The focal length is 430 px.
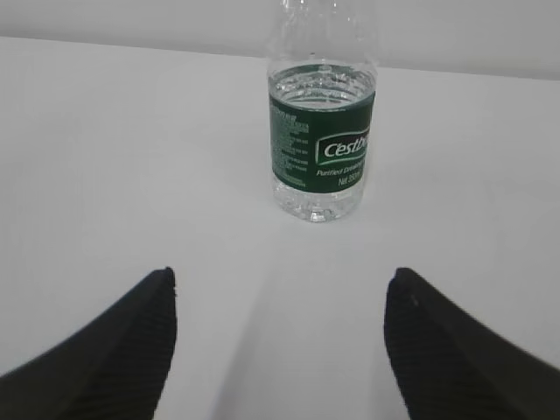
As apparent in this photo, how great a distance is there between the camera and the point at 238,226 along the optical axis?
0.906ft

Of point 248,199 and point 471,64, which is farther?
point 471,64

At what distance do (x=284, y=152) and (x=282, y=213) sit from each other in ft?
0.164

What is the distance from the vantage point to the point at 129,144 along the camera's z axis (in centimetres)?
35.3

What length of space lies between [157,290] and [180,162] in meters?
0.240

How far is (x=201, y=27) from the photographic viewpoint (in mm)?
506

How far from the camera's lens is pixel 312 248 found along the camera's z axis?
0.260 metres

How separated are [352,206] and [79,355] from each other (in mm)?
219

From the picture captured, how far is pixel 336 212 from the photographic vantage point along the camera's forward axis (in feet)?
0.891

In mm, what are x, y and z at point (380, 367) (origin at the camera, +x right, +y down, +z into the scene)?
(45, 79, 198)

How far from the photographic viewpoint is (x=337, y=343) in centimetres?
20.9

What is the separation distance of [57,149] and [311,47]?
24.1cm

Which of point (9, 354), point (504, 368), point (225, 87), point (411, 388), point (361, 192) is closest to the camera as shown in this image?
point (504, 368)

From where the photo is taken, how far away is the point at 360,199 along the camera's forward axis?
28.7cm

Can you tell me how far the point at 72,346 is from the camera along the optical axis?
7.8 cm

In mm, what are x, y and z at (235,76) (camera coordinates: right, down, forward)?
(-48, -123, 448)

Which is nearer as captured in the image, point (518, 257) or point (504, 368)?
point (504, 368)

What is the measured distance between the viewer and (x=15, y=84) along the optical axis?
446mm

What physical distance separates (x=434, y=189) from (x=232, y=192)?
0.463 ft

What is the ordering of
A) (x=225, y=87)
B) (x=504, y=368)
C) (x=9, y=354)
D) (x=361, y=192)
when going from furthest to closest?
1. (x=225, y=87)
2. (x=361, y=192)
3. (x=9, y=354)
4. (x=504, y=368)

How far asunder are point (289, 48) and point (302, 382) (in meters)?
0.162

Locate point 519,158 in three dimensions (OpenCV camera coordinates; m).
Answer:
(0.177, -0.027, 0.323)

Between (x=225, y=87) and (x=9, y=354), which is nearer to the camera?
(x=9, y=354)
